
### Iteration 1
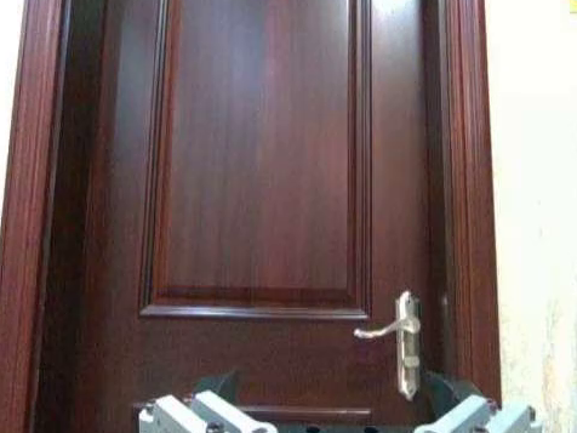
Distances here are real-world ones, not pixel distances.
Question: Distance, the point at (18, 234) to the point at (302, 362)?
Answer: The point at (302, 362) lies at a distance from the point at (18, 234) of about 487 mm.

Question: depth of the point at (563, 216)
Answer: The point at (563, 216) appears at a camera distance of 609 mm.


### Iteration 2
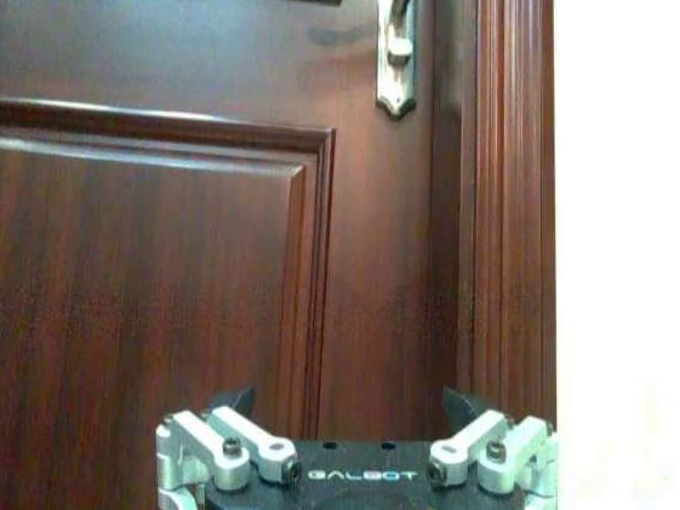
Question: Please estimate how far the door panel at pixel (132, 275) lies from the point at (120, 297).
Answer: The Euclidean distance from the door panel at pixel (132, 275) to the point at (120, 297) measures 21 mm.

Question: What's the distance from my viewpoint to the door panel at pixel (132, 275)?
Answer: The door panel at pixel (132, 275) has a depth from the camera of 405 mm.

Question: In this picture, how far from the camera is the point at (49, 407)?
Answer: The estimated depth of the point at (49, 407) from the camera is 386 mm.

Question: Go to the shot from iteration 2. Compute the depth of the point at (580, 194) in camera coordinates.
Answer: In camera coordinates, the point at (580, 194) has a depth of 352 mm.

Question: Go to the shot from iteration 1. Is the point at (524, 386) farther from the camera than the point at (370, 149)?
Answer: No

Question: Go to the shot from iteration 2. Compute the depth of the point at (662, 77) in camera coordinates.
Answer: Along the camera's viewing axis, the point at (662, 77) is 369 mm out.

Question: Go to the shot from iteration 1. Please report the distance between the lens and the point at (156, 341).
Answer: Looking through the camera, the point at (156, 341) is about 708 mm away.

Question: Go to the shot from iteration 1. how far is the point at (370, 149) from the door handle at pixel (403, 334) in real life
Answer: Measured point to point, the door handle at pixel (403, 334) and the point at (370, 149) are 266 mm apart.

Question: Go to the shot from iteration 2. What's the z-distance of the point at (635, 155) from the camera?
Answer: The range from the camera to the point at (635, 155) is 358 mm.

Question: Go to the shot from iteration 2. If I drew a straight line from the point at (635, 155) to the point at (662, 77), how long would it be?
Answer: From the point at (635, 155) to the point at (662, 77) it is 63 mm.

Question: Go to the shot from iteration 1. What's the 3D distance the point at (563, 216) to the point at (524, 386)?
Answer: The point at (563, 216) and the point at (524, 386) are 215 mm apart.

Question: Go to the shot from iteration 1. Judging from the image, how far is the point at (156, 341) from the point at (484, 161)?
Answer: In the real scene, the point at (156, 341) and the point at (484, 161) are separated by 604 mm, point to point.

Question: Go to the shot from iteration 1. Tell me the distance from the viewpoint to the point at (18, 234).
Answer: The z-distance from the camera to the point at (18, 234) is 655 mm.

